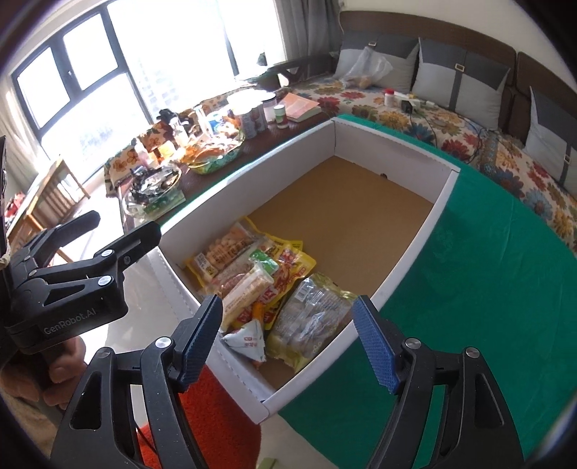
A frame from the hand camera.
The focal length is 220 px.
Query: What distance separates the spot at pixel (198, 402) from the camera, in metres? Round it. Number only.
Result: 0.21
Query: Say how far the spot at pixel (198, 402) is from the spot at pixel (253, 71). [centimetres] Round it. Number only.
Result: 179
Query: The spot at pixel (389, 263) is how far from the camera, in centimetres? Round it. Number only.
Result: 33
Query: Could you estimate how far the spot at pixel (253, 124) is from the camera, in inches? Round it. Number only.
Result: 31
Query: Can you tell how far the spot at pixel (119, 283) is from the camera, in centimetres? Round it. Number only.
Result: 8
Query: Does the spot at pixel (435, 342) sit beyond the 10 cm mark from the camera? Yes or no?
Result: Yes.
